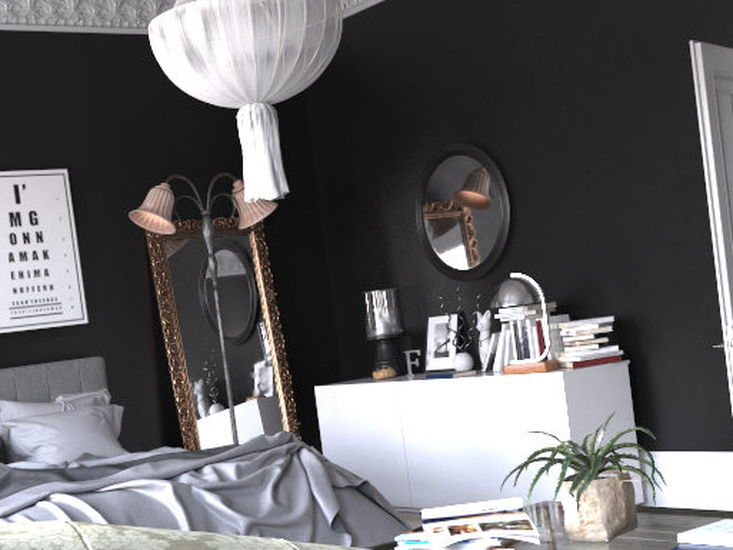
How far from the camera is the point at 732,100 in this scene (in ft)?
20.2

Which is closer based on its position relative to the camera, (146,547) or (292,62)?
(146,547)

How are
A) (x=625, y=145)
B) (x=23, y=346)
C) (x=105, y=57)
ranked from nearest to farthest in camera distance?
(x=625, y=145)
(x=23, y=346)
(x=105, y=57)

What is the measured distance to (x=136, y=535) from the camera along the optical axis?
1611mm

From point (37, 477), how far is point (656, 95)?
401 cm

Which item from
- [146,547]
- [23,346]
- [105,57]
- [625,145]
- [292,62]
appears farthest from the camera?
[105,57]

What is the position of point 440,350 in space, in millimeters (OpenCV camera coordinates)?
(514, 528, 8813)

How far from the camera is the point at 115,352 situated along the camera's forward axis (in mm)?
8678

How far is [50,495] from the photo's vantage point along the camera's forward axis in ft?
18.9

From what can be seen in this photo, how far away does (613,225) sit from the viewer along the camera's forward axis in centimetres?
765

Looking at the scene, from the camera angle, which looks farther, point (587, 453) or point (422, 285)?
point (422, 285)

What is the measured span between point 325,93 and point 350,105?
327 millimetres

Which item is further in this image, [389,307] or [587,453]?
[389,307]

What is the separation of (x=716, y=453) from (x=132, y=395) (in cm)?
392

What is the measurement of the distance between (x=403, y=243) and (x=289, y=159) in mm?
1238

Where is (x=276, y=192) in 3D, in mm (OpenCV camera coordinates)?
(-362, -329, 5098)

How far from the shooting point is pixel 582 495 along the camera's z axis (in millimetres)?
3831

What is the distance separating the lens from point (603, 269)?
7729 mm

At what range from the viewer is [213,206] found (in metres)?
9.30

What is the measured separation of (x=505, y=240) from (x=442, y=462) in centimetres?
150

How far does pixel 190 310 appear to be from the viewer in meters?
9.00

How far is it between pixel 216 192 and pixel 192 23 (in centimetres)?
451

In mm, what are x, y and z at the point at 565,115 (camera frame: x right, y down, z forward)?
(1203, -966, 7881)
